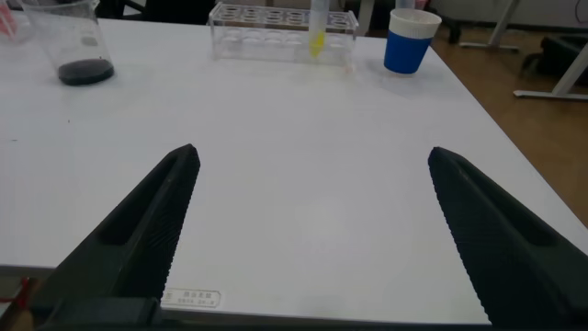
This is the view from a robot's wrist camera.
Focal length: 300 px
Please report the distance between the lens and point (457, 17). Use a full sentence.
The z-distance from the camera to point (457, 17) is 315.8 cm.
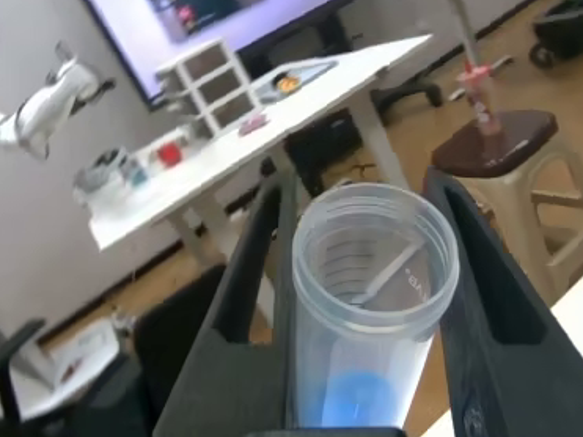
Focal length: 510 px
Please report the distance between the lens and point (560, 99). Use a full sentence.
The z-distance from the camera to point (560, 99) is 236.5 cm.
